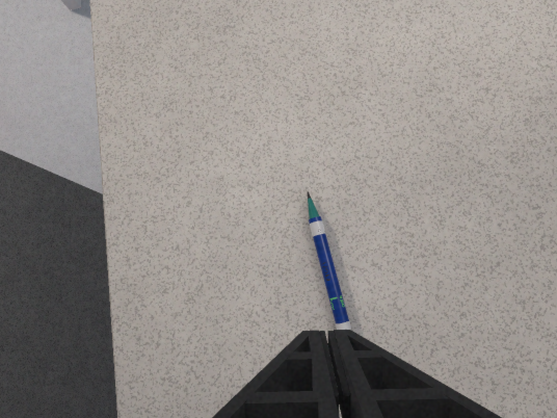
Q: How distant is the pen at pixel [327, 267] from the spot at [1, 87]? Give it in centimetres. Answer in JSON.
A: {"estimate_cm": 171.3}
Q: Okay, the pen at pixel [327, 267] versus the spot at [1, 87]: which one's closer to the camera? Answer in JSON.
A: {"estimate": "pen at pixel [327, 267]"}
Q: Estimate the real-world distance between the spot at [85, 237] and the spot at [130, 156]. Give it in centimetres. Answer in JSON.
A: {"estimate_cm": 64.8}
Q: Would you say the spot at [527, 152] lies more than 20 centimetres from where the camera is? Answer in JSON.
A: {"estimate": true}
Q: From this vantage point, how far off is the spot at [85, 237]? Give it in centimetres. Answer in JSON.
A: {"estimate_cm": 82.3}
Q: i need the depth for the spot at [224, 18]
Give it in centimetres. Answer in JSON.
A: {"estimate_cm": 29.2}
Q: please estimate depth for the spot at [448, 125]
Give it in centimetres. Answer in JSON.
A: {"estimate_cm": 25.2}
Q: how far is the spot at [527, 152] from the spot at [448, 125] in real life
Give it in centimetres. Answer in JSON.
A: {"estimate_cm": 5.6}
